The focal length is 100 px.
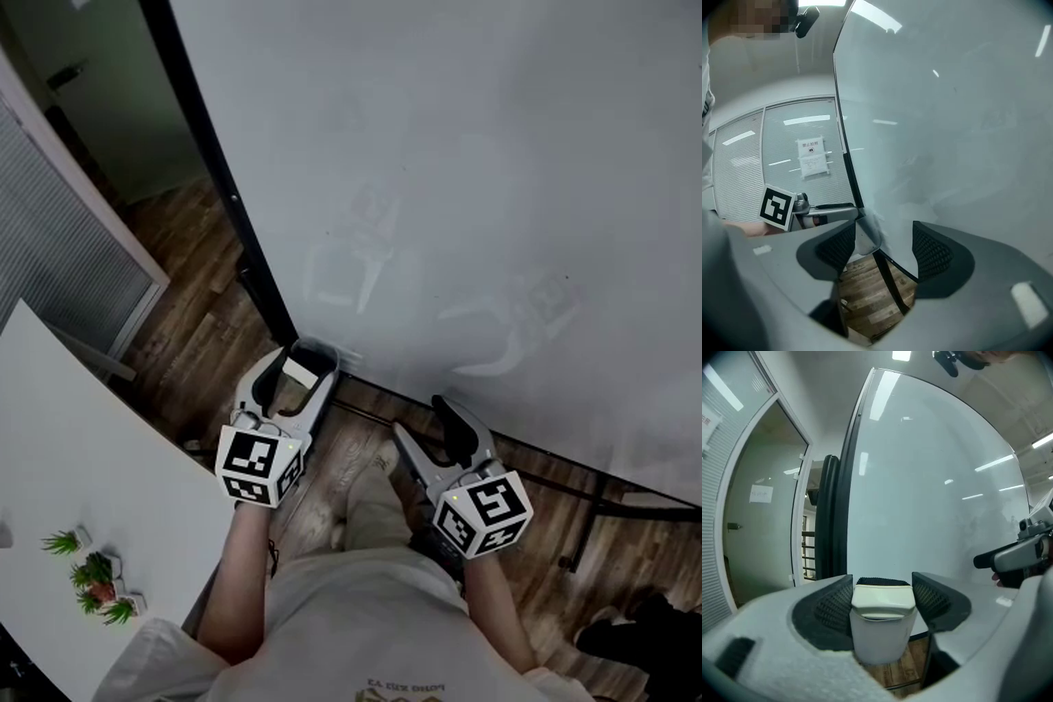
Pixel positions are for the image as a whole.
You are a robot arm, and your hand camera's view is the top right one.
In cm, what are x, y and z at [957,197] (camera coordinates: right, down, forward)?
(6.9, 1.9, 7.4)

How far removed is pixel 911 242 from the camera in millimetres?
145

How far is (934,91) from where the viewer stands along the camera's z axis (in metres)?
0.066

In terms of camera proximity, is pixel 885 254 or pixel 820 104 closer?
pixel 885 254

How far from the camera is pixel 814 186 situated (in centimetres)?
112.3

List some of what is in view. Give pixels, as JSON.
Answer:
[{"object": "wood floor", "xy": [870, 302]}]

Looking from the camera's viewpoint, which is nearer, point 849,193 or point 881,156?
point 881,156

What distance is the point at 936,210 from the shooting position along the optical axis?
0.316 feet

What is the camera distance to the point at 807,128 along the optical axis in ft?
3.712

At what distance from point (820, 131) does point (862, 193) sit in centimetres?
131.0

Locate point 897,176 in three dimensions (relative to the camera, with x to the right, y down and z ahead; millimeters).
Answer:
(27, 0, 139)

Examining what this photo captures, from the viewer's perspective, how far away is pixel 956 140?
0.213ft

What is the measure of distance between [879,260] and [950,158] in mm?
390

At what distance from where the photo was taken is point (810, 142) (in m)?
1.133

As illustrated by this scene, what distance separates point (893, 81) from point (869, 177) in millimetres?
172

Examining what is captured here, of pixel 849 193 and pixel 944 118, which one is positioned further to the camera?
pixel 849 193

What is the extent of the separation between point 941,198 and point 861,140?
18.4cm

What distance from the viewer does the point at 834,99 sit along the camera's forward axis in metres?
1.296
